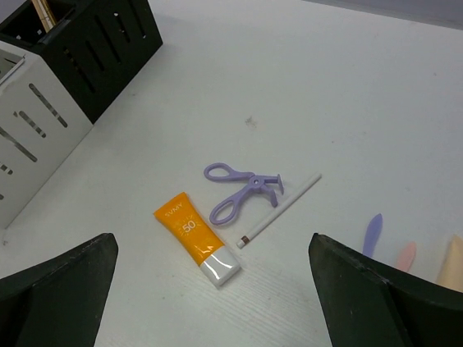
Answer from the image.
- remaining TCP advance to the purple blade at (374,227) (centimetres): 11.1
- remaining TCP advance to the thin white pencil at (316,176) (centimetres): 17.6
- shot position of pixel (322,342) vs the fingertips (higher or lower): lower
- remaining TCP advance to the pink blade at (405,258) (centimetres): 7.7
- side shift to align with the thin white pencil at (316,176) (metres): 0.119 right
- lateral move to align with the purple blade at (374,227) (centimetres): 16.8 right
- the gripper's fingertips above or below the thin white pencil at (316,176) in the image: below
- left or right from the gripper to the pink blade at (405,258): right
